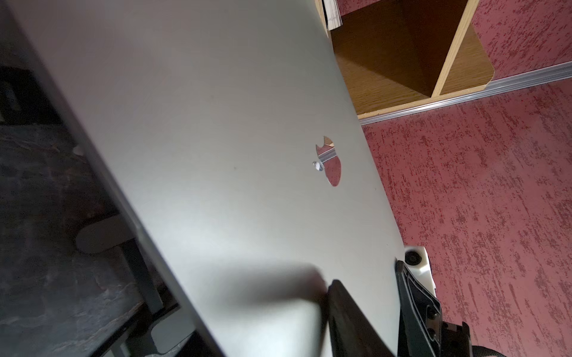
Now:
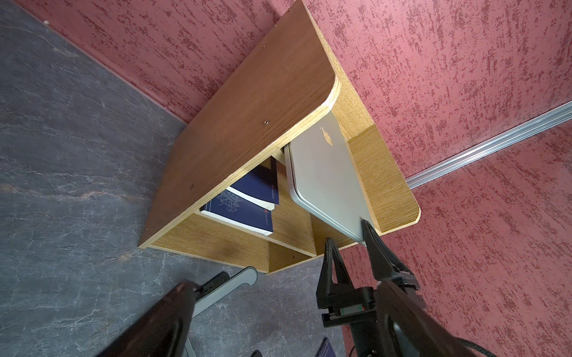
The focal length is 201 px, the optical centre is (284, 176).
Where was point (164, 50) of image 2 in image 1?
out of view
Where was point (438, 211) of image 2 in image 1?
[423, 140]
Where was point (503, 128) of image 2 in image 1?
[509, 72]
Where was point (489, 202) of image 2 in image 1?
[471, 138]
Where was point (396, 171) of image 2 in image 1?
[470, 32]
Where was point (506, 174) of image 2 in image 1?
[492, 117]
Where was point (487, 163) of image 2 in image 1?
[479, 104]
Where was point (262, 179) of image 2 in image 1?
out of view
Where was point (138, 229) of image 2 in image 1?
out of view
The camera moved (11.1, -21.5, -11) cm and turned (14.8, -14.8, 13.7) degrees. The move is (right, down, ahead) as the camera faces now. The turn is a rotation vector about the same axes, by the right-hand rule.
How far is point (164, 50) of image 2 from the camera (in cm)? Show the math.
Match in image 1: out of view, so can't triangulate
Estimated depth ≈ 45.8 cm
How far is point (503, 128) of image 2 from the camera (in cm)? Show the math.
Match in image 1: (509, 72)
Lens distortion: small
Without the rotation = (509, 72) rotated by (-14.8, 14.8, -13.7) degrees = (580, 40)
Parallax in y = 40 - 128 = -88 px
Pixels from centre = 40 - 176 = -136 px
Depth = (focal length * move down - pixels from centre * move ahead) / parallax = (201 * (-21.5) - (-136) * (-11)) / (-88) = (-4321.5 - 1496) / (-88) = -5817.5 / (-88) = 66.1 cm
